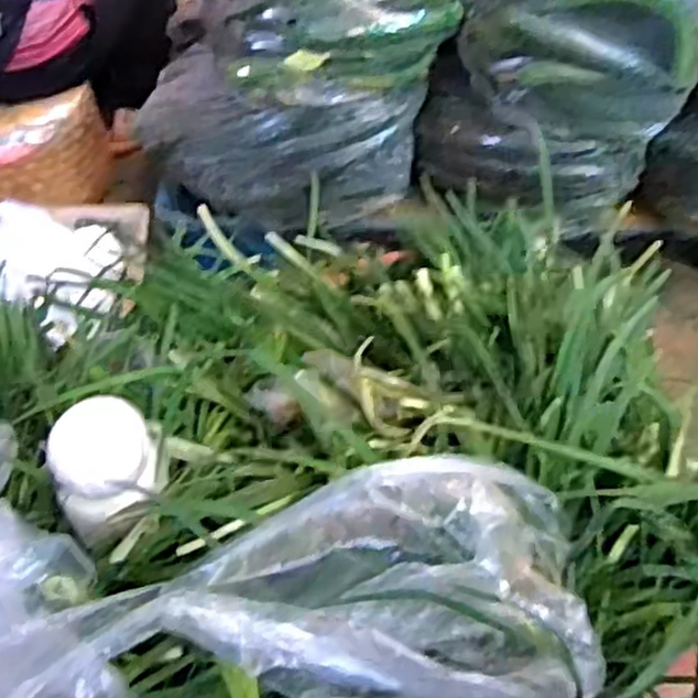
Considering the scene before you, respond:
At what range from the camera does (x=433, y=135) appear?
114.2 centimetres

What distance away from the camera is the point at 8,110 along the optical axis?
1.23 m

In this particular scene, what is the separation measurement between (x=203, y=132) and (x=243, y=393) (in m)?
0.62

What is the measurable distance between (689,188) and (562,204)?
203mm

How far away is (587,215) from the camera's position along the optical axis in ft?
3.78

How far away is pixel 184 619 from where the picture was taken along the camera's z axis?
40.7 centimetres

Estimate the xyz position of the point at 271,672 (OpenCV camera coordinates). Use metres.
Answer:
(-0.042, 0.165, 0.421)

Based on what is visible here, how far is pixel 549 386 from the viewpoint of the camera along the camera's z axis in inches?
21.19

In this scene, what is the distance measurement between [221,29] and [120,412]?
0.71 metres

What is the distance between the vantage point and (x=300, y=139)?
3.550 ft

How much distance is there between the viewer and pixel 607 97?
102.8cm

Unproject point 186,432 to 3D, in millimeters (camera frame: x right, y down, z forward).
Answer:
(-131, 63, 625)

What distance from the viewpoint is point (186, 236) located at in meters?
0.78

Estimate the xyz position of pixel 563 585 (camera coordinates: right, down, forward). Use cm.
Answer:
(12.7, 13.8, 48.8)

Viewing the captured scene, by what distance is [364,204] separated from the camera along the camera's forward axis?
113.9 centimetres

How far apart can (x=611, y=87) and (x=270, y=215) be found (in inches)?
19.83
